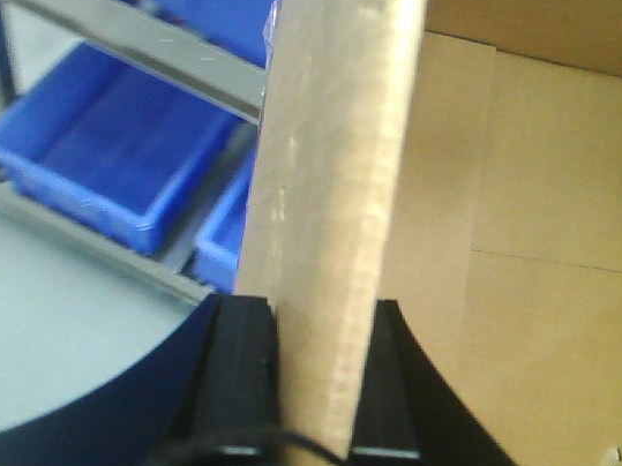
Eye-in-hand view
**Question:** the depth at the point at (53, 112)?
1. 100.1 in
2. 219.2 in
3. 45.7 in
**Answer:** 3

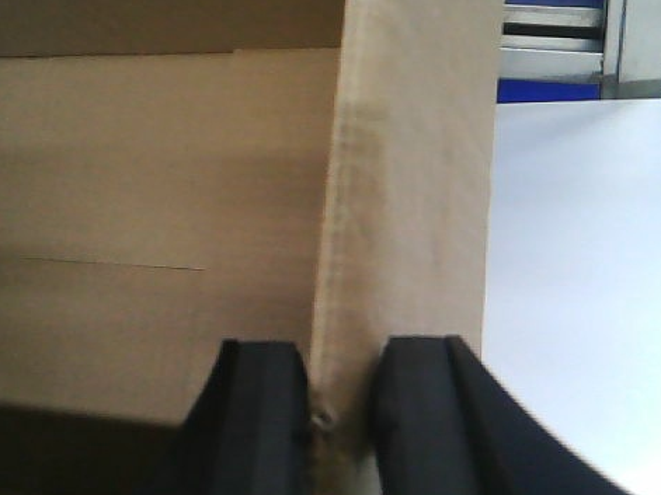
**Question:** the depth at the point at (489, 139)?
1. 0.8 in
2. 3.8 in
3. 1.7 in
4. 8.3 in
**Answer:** 4

